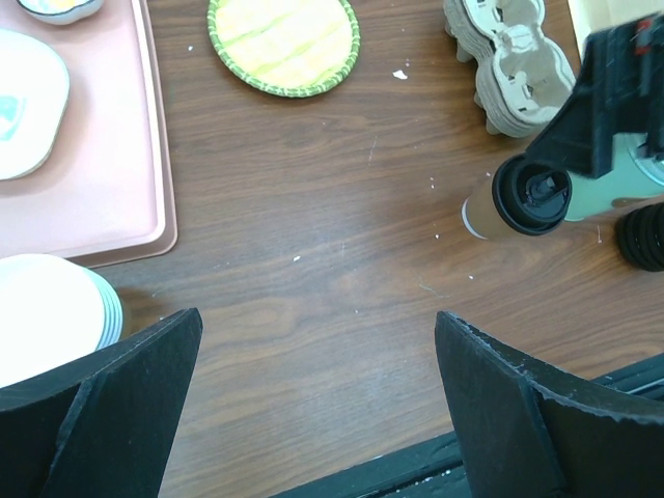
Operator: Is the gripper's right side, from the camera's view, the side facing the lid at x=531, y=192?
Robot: Yes
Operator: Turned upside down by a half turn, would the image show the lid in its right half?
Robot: No
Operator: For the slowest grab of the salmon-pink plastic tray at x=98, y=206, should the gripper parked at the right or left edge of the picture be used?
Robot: Right
